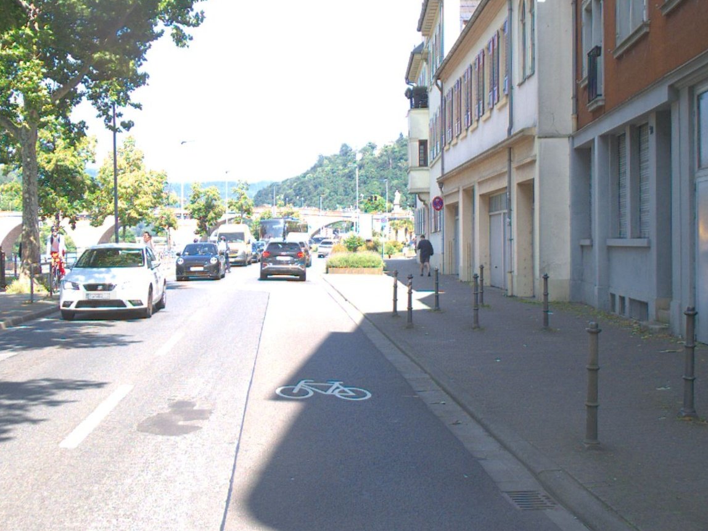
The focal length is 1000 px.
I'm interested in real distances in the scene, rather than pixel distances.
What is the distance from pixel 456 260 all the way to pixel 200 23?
18005 millimetres

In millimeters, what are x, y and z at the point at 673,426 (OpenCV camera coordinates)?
(2472, 1189, 7906)

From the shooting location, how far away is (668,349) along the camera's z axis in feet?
41.5

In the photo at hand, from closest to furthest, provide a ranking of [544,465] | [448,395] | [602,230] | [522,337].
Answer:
1. [544,465]
2. [448,395]
3. [522,337]
4. [602,230]

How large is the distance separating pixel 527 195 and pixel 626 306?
7.61m

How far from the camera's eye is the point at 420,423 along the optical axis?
852 cm

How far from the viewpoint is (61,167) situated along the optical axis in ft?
167

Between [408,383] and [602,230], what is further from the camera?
[602,230]

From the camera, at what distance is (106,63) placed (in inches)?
1052

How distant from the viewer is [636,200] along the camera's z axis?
1785 cm

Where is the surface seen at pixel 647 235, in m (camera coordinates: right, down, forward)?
(4.80, -0.48, 16.65)

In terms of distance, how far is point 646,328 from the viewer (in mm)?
15271

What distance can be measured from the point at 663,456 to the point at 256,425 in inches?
124

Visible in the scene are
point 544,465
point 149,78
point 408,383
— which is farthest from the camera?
point 149,78

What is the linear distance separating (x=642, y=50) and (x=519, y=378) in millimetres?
8043

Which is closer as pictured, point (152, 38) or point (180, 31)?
point (180, 31)

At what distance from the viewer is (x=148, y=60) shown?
30951 mm

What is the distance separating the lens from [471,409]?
364 inches

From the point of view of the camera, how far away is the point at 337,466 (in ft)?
22.4

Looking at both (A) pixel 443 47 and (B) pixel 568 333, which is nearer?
(B) pixel 568 333

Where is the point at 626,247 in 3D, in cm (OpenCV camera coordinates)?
(496, -32, 1851)

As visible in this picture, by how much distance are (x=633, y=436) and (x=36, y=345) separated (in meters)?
9.55

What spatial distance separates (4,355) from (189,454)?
273 inches
